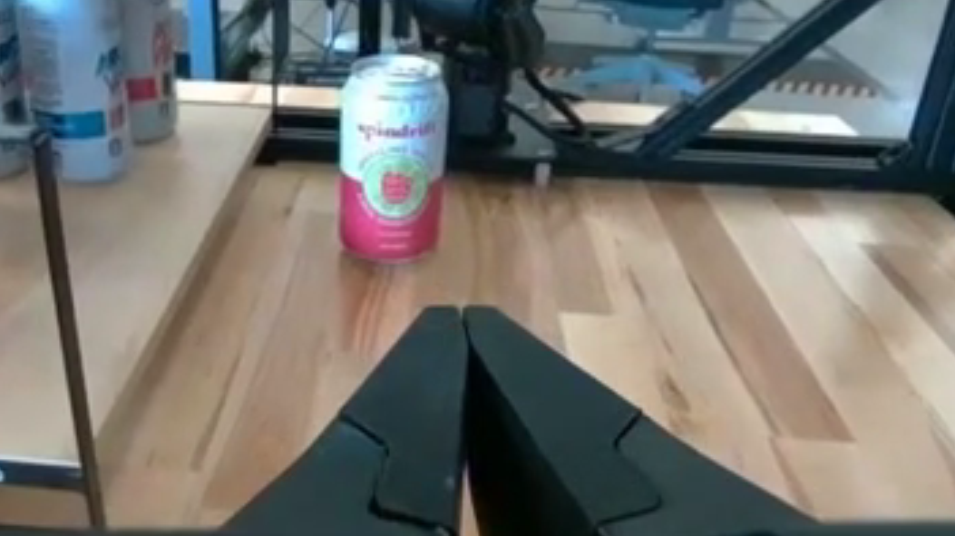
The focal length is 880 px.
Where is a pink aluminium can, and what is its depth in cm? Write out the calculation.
Position in the image: (393, 93)
Edges: (394, 55), (394, 259)
Apparent size = 259 - 55 = 204 px
True size ≈ 12.7 cm
Distance = focal length · true size / apparent size = 880 · 12.7 / 204 = 54.8 cm
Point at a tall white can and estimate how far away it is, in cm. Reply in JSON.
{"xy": [151, 82], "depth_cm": 60.5}
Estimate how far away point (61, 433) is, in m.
0.345
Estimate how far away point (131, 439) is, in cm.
40.9
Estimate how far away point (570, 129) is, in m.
0.729
